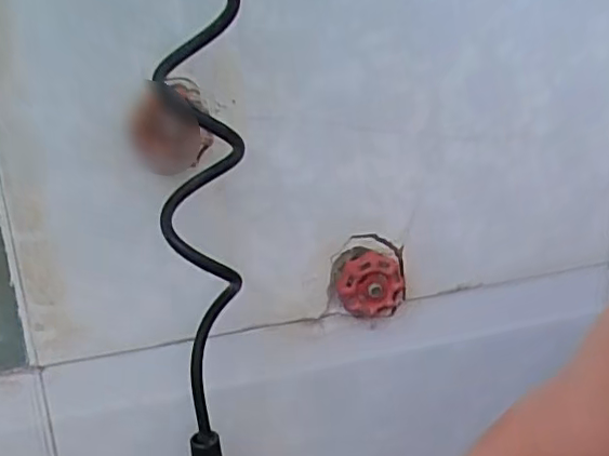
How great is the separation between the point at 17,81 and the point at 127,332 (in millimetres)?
172

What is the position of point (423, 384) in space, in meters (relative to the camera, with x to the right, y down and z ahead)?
(0.095, 0.125, 0.512)

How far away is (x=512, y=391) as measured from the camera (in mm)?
540

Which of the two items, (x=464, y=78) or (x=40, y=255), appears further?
(x=464, y=78)

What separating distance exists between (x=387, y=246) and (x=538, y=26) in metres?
0.190

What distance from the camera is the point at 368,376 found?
492mm

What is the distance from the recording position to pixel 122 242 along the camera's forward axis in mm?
400

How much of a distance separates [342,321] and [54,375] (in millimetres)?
204

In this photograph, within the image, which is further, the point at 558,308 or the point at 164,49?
the point at 558,308

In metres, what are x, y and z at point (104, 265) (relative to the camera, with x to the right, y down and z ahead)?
(-0.127, 0.024, 0.404)

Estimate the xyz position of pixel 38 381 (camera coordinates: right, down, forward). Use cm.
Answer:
(-17.5, 10.2, 41.9)

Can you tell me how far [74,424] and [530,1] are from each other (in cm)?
42.8

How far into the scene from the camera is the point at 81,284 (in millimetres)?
408

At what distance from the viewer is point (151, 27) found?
37.7cm

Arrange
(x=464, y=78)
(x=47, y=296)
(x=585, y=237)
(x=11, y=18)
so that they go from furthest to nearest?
1. (x=585, y=237)
2. (x=464, y=78)
3. (x=47, y=296)
4. (x=11, y=18)

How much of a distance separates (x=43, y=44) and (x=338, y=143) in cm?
19.3

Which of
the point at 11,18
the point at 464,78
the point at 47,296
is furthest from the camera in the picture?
the point at 464,78

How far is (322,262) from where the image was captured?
18.13 inches

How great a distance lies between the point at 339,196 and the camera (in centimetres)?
44.7

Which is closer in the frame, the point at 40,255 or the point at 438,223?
the point at 40,255

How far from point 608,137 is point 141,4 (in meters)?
0.371

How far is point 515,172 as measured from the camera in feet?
1.583

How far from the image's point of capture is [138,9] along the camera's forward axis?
1.201 ft
